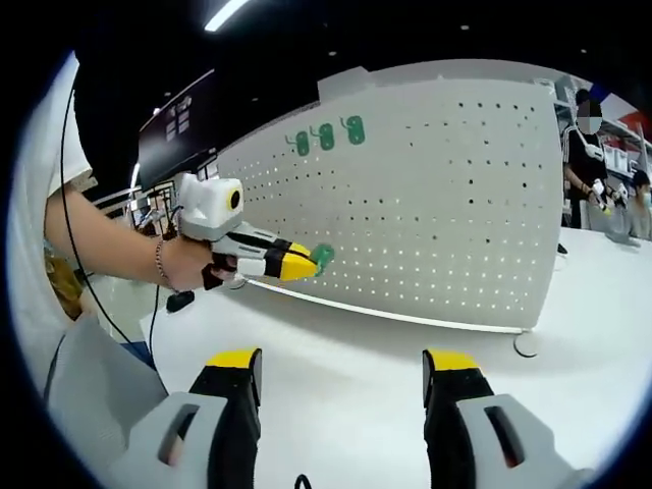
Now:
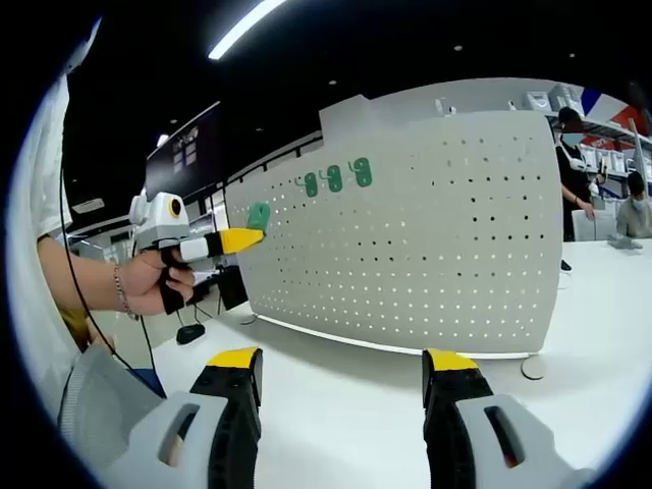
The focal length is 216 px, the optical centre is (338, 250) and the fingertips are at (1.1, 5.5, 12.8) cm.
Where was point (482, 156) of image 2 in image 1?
[480, 120]
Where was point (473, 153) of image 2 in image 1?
[470, 116]
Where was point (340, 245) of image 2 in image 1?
[331, 204]
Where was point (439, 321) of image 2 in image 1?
[431, 286]
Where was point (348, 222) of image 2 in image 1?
[340, 181]
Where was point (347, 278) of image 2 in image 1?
[337, 238]
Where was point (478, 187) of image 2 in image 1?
[474, 150]
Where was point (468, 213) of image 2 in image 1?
[463, 175]
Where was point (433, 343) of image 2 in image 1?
[424, 311]
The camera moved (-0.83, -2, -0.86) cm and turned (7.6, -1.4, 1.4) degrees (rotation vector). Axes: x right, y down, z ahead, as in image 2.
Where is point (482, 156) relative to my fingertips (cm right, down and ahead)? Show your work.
In image 1: (480, 120)
Lens distortion: too large to triangulate
Depth ≈ 21.5 cm
Right of the camera ≈ 18.7 cm
Down from the camera ≈ -12.3 cm
Offset = (right, down, depth) - fingertips = (18.7, -12.3, 21.5) - (1.1, 5.5, 12.8) = (17.6, -17.8, 8.7) cm
Between the fingers? no
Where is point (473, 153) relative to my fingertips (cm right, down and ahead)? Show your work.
In image 1: (470, 116)
Lens distortion: too large to triangulate
Depth ≈ 22.1 cm
Right of the camera ≈ 17.6 cm
Down from the camera ≈ -12.7 cm
Offset = (right, down, depth) - fingertips = (17.6, -12.7, 22.1) - (1.1, 5.5, 12.8) = (16.5, -18.2, 9.3) cm
Between the fingers? no
